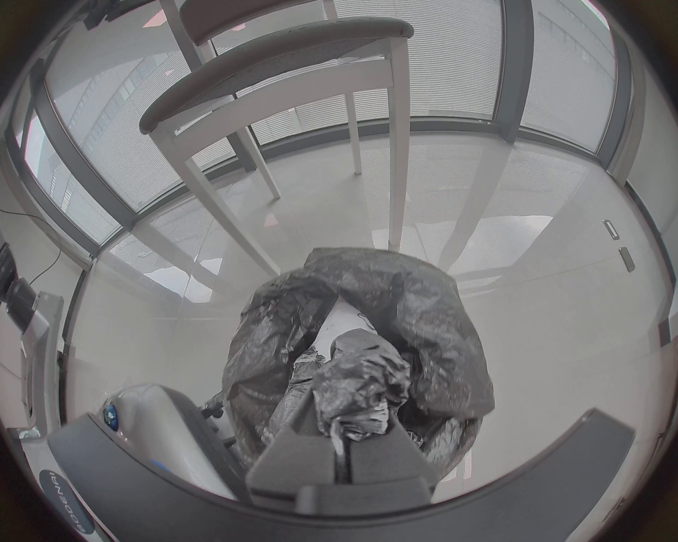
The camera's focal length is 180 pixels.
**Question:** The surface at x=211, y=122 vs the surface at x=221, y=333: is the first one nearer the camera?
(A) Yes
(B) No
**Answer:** (A) Yes

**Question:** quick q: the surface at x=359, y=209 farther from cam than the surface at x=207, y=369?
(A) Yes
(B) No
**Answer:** (A) Yes

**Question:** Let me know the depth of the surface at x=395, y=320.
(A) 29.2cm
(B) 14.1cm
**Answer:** (B) 14.1cm

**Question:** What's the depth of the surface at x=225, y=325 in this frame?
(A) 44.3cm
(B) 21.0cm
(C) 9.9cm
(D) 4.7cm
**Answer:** (A) 44.3cm

